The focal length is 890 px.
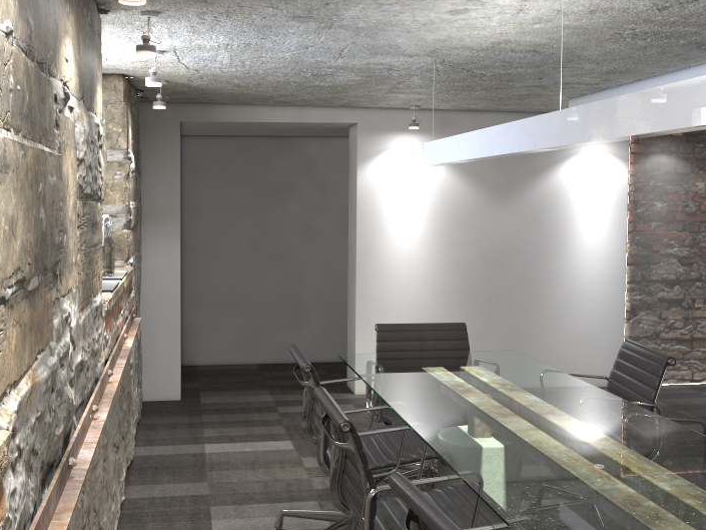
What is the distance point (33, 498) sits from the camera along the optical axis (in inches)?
69.2

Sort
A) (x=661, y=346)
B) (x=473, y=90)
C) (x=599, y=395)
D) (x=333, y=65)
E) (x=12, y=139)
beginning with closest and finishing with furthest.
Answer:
1. (x=12, y=139)
2. (x=599, y=395)
3. (x=333, y=65)
4. (x=473, y=90)
5. (x=661, y=346)

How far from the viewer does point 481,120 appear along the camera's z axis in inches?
266

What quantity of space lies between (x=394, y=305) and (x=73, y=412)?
4.52 meters

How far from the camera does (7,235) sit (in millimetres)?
1515

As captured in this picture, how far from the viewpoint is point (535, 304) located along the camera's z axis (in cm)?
693

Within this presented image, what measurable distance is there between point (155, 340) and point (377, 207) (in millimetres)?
1887

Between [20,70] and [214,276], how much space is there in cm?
618

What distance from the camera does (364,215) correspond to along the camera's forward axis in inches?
261

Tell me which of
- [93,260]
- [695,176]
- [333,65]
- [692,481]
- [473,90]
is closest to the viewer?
[692,481]

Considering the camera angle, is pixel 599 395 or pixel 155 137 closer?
pixel 599 395

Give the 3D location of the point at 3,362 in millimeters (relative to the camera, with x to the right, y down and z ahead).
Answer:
(-595, 165, 1510)

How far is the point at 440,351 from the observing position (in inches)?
177

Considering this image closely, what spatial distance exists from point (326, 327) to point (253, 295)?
0.72 meters

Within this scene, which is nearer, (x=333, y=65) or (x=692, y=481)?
(x=692, y=481)

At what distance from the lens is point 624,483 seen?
2369 millimetres

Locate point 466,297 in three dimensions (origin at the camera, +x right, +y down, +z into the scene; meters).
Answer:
(0.87, 0.24, 6.82)

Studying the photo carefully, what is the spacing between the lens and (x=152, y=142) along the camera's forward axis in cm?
630

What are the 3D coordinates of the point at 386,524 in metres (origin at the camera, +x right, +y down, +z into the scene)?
(0.11, 0.82, 2.84)

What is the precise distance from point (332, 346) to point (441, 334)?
3.61 metres

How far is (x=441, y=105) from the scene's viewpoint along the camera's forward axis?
640cm

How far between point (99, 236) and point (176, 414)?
3.04 meters

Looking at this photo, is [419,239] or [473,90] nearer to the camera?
[473,90]
